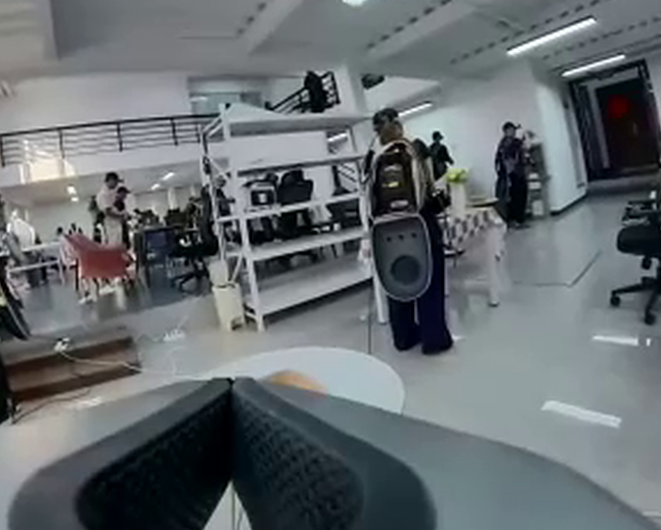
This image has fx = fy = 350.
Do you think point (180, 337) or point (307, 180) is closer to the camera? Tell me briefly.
Point (180, 337), by the look of it.

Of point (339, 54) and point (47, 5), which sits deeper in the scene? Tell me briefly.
It would be point (339, 54).

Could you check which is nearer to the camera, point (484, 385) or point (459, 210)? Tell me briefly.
The nearer one is point (484, 385).

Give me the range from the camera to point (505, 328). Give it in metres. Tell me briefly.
Approximately 2.34 m.

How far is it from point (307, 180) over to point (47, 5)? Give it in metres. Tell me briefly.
Around 3.00 m, point to point.

